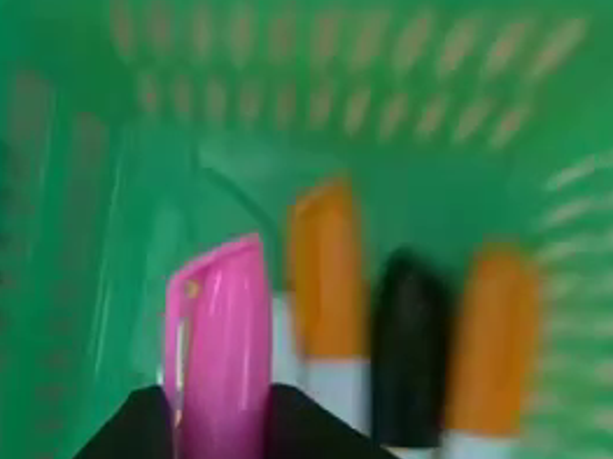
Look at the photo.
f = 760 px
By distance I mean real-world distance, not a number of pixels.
- how far is it the spot at (36, 103) to the spot at (318, 33)
Answer in a sentence.
- It comes to 5.1 cm.
- what is distance of the spot at (318, 33) to the camera
Answer in a sentence.
- It's 12.9 cm away.
- i need the depth for the spot at (425, 96)
Answer in a sentence.
- It's about 14.5 cm away.
- What depth would a depth sensor at the camera report for the spot at (406, 180)? Answer in a sentence.
- I'd say 16.5 cm.
- camera to the spot at (36, 103) distance pls
Tell me briefly.
- Close to 13.3 cm.
- distance from camera to the spot at (113, 362)? Tell me briefly.
- Looks like 16.0 cm.
- Find the distance between the spot at (425, 96) and the spot at (8, 359). Tell me briefly.
- Around 9.0 cm, point to point.
